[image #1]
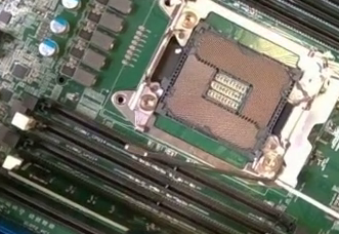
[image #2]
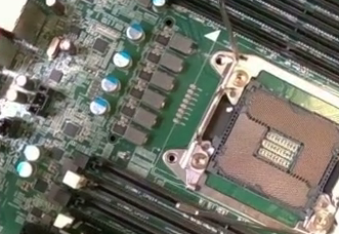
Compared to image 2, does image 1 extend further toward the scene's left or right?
right
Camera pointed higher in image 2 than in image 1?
yes
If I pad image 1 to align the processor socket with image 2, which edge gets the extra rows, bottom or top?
top
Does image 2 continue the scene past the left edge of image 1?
yes
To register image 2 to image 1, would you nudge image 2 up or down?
up
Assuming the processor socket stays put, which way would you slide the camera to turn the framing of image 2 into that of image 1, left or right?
right
